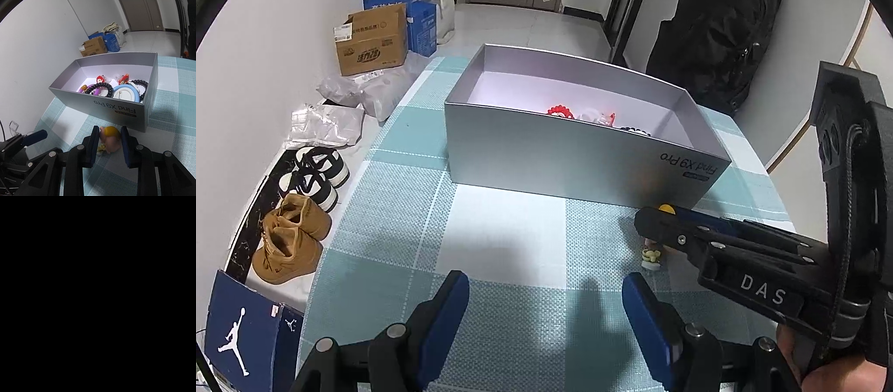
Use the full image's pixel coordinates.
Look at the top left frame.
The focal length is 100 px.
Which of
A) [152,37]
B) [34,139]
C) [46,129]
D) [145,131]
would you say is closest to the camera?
[145,131]

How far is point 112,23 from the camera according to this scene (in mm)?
1025

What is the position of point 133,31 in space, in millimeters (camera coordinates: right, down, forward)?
(787, -1652, 1808)

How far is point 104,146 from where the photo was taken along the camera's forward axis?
112 millimetres

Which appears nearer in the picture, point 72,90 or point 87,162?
point 87,162

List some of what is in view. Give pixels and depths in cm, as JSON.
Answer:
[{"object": "silver box", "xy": [108, 109], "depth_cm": 10.3}, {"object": "blue round badge", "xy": [125, 94], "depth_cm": 14.3}]

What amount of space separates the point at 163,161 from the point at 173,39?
1.85 m

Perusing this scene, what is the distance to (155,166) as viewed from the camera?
2.06 inches

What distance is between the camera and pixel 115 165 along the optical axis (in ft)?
0.31

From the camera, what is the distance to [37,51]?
699mm

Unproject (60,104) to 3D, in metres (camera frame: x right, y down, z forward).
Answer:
(-0.095, 0.015, 0.228)

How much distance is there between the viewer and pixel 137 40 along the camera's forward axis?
133.3 cm

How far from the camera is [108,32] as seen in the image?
110.5 cm

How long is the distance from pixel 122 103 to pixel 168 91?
105 millimetres

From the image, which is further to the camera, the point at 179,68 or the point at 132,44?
the point at 132,44

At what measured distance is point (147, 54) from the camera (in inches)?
4.56

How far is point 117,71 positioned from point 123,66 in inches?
0.76

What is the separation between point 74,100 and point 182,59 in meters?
0.26
